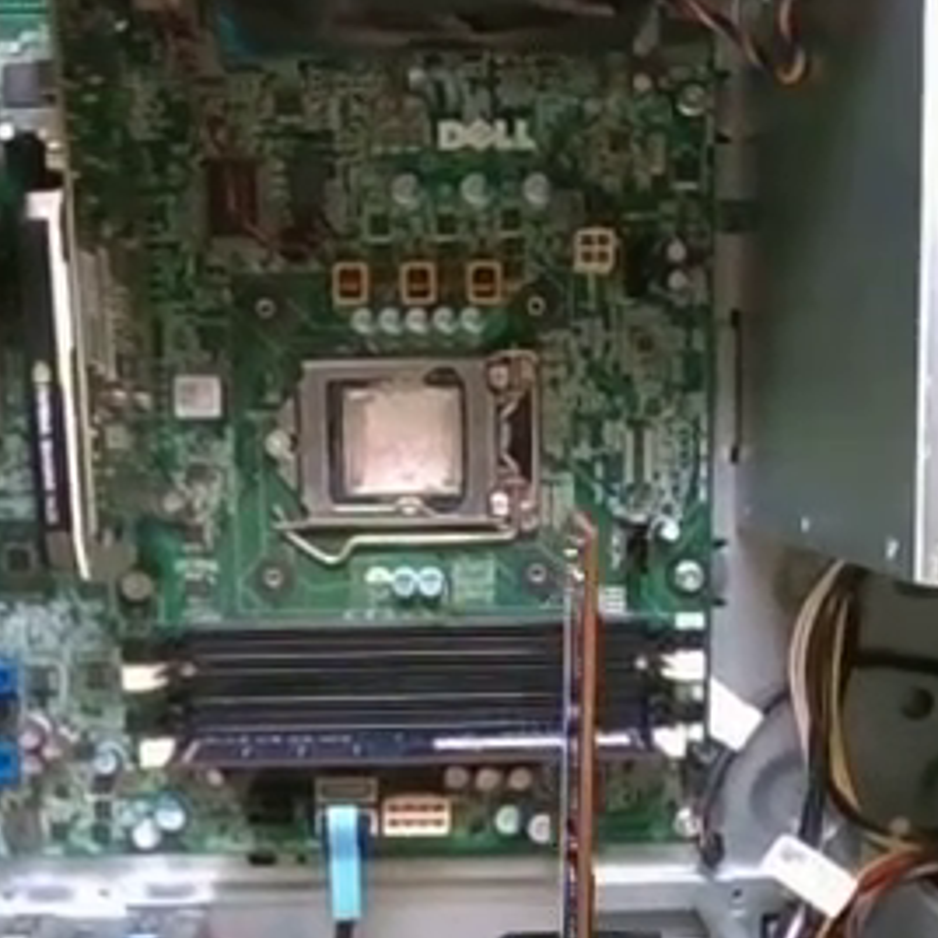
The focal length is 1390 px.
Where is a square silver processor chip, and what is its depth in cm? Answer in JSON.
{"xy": [400, 428], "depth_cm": 38.5}
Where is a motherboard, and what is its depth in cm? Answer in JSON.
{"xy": [250, 365], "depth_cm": 38.8}
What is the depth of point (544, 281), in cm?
38.7
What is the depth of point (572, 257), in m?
0.386
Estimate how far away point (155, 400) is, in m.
0.384
